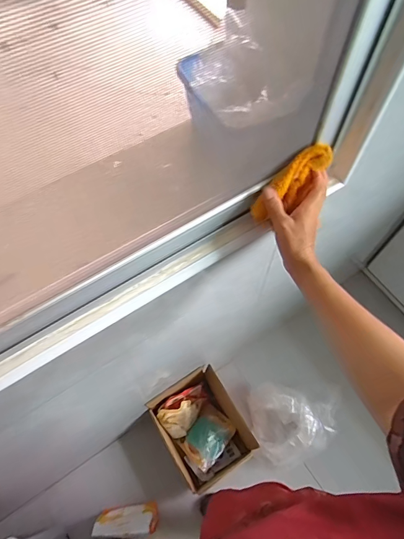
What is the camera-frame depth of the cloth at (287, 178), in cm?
53.1
